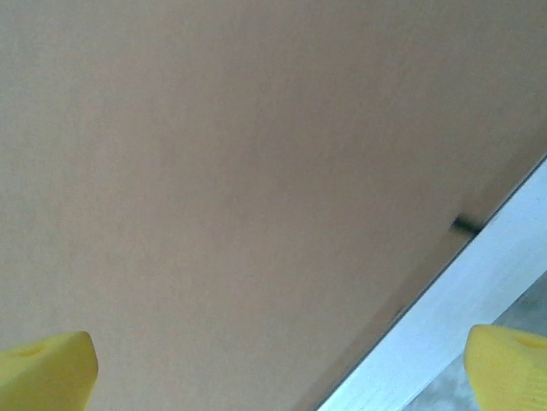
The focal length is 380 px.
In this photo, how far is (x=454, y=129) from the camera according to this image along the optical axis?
5.09 inches

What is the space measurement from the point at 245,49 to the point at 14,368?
147mm

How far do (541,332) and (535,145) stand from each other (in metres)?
0.060

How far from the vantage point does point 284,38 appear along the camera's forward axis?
160 mm

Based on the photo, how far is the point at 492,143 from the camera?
0.124m

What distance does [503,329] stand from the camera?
0.085 metres

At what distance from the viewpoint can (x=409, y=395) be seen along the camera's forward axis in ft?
0.449

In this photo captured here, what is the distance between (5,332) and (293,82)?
0.933 ft

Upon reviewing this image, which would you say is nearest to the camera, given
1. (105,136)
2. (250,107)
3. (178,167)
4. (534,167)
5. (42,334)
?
(534,167)

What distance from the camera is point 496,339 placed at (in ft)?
0.268

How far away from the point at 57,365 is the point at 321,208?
0.105 meters

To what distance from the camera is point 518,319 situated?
0.121 meters

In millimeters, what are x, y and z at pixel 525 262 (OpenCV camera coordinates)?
(81, 18, 118)

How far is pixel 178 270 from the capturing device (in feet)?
0.634

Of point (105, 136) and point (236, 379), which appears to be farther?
point (105, 136)

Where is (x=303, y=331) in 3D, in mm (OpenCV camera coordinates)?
(13, 54, 160)

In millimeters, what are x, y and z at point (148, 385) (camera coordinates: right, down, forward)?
(-69, 100, 207)

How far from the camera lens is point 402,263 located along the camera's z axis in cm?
13.9

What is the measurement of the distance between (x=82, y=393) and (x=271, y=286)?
0.297 feet

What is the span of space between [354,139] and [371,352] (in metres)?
0.083

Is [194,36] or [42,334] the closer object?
[194,36]

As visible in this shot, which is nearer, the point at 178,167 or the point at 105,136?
the point at 178,167

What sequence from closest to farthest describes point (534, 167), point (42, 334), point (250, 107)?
point (534, 167)
point (250, 107)
point (42, 334)
